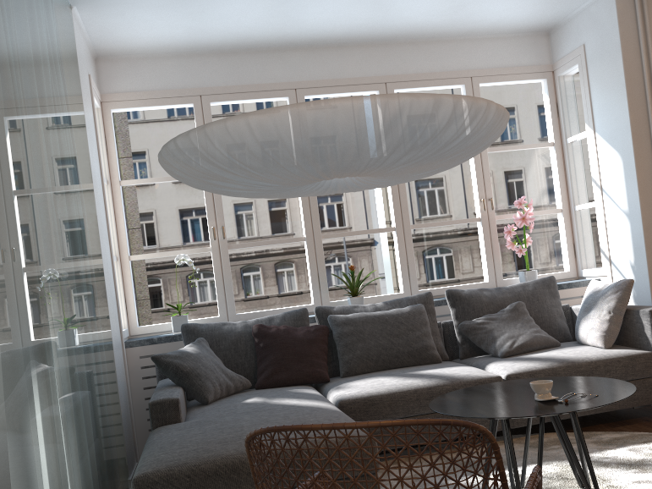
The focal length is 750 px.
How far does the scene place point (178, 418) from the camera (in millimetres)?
3780

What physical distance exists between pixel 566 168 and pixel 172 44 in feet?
10.2

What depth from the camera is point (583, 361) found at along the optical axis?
4.23 meters

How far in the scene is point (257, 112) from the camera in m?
2.54

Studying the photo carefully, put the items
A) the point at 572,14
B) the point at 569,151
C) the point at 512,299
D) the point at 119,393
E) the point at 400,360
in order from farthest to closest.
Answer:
the point at 569,151
the point at 572,14
the point at 512,299
the point at 400,360
the point at 119,393

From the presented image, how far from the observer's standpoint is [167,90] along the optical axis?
543 centimetres

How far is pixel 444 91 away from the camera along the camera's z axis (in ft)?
183

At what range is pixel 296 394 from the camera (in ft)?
13.6

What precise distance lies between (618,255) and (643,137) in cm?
85

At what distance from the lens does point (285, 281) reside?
2367 inches

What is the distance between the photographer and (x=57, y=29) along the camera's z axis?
379cm

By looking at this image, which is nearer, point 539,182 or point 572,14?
point 572,14

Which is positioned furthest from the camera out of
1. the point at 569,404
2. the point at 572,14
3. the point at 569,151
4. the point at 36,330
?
the point at 569,151

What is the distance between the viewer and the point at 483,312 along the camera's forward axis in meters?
4.98

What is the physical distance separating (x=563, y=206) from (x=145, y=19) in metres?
3.38

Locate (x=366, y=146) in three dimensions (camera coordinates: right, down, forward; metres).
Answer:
(0.14, -0.34, 2.64)

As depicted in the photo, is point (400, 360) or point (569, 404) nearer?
point (569, 404)

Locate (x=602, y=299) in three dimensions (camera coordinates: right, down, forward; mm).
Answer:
(1724, 339, 4581)

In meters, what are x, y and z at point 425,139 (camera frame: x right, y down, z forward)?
(0.36, -0.38, 2.68)

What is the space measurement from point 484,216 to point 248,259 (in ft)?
182

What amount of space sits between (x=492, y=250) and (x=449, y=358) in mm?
1106

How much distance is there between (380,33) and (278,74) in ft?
2.62

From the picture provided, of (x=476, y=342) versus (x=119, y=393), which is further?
(x=476, y=342)
